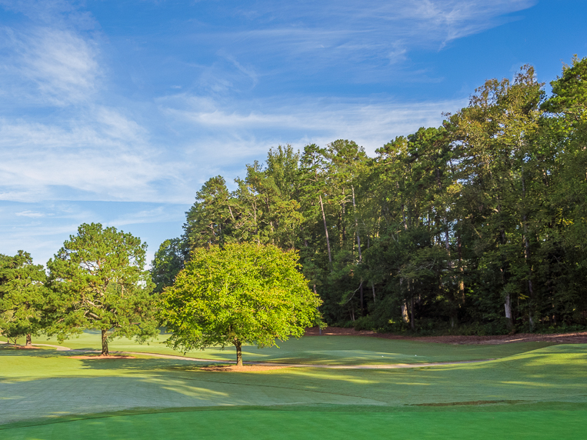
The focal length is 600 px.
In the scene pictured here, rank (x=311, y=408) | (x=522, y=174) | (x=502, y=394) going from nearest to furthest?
(x=311, y=408), (x=502, y=394), (x=522, y=174)

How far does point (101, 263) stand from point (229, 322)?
1502 cm

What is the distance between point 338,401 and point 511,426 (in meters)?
7.31

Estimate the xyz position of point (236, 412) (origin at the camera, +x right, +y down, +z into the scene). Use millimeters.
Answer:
(-1614, 5433, 16050)

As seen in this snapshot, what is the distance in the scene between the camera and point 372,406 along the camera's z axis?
17.6 m

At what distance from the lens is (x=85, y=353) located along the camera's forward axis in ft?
158

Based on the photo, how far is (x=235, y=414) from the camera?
619 inches

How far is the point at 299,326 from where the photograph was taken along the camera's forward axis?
3481 centimetres

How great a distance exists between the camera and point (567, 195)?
4408cm

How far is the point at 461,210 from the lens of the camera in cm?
5542

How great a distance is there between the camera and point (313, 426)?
1366cm

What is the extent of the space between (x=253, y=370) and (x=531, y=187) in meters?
31.1

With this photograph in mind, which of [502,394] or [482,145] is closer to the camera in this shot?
[502,394]

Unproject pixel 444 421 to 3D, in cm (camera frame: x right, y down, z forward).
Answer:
(360, 492, 1423)

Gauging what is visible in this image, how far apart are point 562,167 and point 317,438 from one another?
40.9m

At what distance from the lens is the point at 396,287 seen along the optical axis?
64.2 meters

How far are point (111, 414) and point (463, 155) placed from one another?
148ft

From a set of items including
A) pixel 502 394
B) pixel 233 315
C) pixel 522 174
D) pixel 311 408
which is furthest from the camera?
pixel 522 174

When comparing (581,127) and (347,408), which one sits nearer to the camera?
(347,408)

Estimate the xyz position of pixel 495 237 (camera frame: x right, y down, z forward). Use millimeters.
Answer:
(16940, 1845, 52867)

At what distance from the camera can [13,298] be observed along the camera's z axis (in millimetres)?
41161

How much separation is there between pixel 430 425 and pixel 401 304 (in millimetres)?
51213

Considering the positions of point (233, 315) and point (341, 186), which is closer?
point (233, 315)
